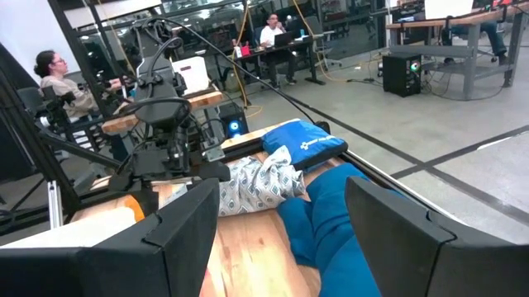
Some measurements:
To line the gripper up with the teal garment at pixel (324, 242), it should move 8 centimeters to the right and 22 centimeters down.
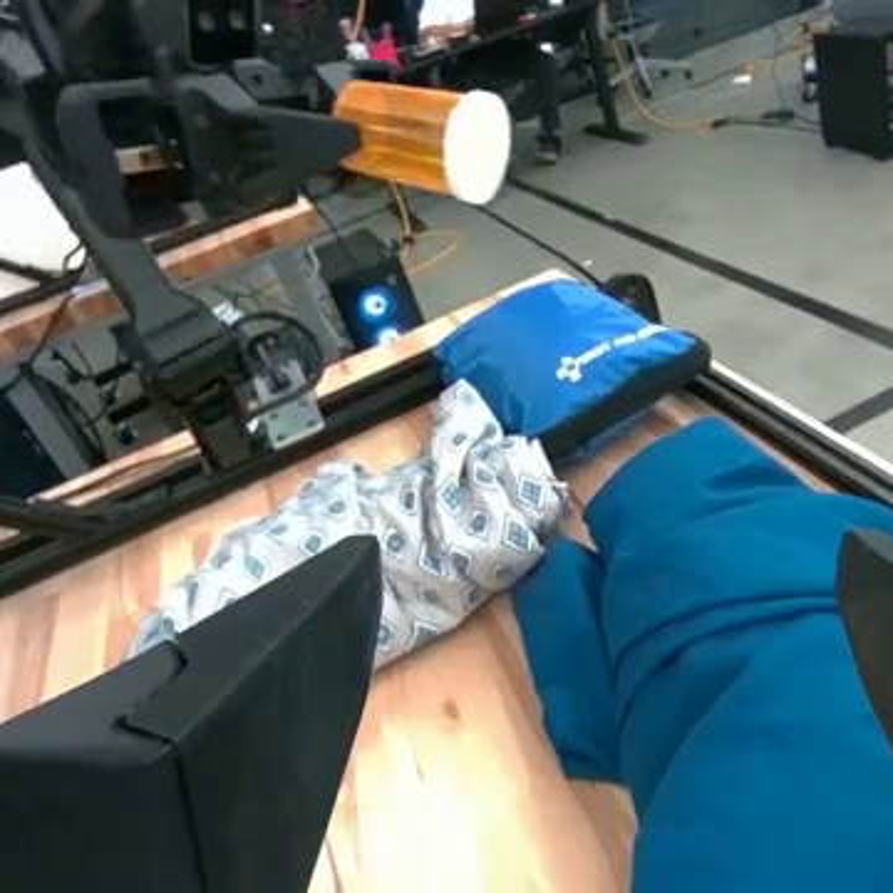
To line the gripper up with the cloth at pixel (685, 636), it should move 5 centimeters to the right and 15 centimeters down.
